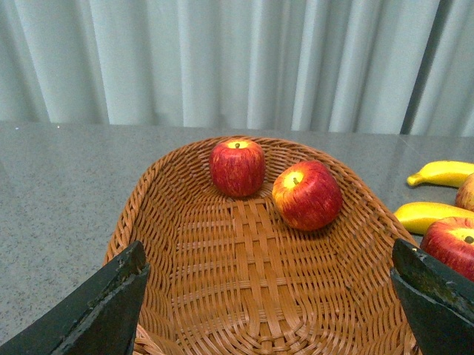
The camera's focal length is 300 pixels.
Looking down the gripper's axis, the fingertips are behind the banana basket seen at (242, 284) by 10 centimetres.
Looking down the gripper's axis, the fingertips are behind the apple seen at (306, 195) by 16 centimetres.
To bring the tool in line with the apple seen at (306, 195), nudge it right.
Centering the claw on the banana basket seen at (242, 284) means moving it 0 centimetres to the left and 14 centimetres down.
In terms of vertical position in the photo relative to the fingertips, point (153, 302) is further down.
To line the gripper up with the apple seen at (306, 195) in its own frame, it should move 6 centimetres to the right and 8 centimetres down.
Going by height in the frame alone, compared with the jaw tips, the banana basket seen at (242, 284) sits lower.
